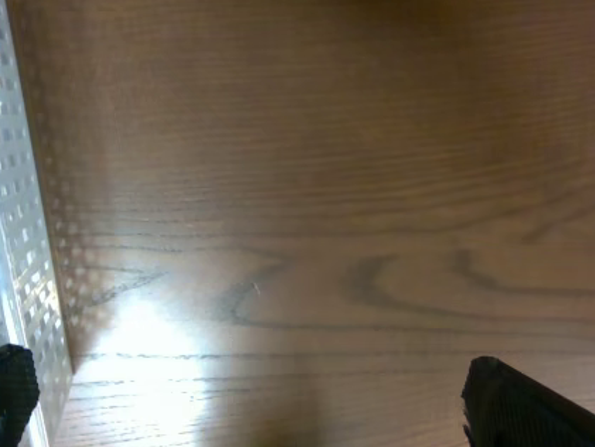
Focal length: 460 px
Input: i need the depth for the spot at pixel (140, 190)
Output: 0.29 m
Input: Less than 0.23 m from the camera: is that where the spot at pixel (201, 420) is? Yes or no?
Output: no
